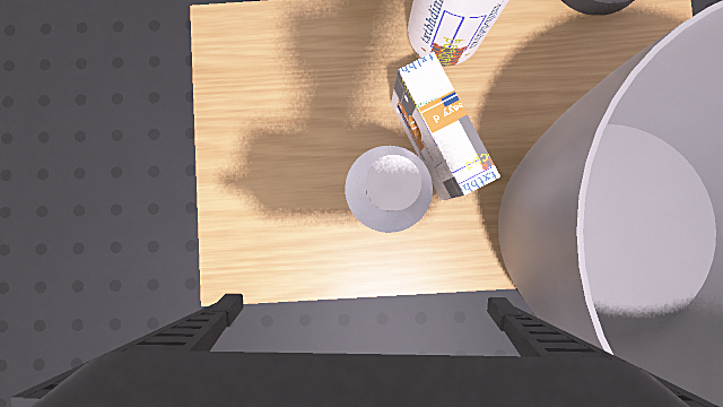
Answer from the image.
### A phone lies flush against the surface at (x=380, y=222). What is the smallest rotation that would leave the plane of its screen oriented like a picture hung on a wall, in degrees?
Approx. 33 degrees.

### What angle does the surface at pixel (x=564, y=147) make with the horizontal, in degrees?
Approx. 85 degrees.

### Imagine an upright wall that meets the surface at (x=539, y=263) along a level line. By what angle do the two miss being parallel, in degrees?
Approx. 6 degrees.

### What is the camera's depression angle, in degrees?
Approx. 87 degrees.

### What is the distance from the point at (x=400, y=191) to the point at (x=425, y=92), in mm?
Approx. 91 millimetres.

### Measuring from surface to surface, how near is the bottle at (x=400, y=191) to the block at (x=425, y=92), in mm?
Approx. 16 millimetres.

